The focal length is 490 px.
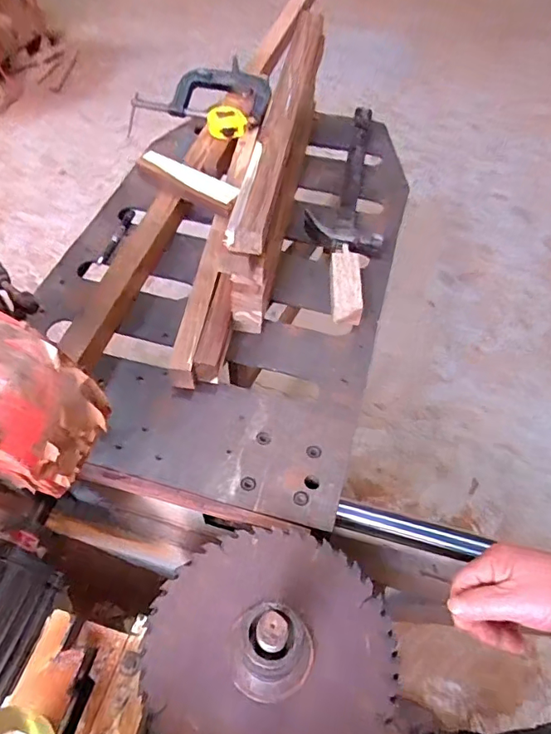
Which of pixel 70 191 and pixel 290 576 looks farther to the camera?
pixel 70 191

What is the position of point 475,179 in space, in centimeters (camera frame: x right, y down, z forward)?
(81.7, -75.7, 213.1)

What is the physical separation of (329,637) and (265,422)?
259 mm

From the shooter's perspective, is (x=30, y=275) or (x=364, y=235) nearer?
(x=364, y=235)

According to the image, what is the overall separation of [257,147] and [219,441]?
0.38 metres

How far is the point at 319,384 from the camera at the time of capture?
0.67 meters

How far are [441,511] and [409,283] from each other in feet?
2.73

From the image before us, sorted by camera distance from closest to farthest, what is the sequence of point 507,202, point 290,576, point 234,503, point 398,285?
point 290,576 → point 234,503 → point 398,285 → point 507,202

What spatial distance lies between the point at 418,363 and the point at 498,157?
3.752 feet

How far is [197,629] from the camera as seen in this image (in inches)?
17.60

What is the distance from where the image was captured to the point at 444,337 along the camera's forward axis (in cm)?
178.8

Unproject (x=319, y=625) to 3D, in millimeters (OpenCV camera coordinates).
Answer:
(43, 253, 460)

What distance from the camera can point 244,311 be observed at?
667 mm

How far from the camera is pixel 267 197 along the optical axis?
2.051 feet

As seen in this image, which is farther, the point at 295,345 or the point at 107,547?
the point at 107,547

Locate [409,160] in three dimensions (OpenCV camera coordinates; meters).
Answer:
(0.556, -0.850, 2.170)

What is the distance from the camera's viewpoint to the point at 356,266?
0.77 meters

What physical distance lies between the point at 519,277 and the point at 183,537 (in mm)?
1751

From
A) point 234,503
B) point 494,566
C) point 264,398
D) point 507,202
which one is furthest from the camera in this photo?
point 507,202

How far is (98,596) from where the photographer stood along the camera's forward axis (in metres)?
0.88

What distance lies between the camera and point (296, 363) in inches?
27.01

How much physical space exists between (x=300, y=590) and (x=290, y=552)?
1.52 inches

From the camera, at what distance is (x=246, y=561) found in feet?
1.60
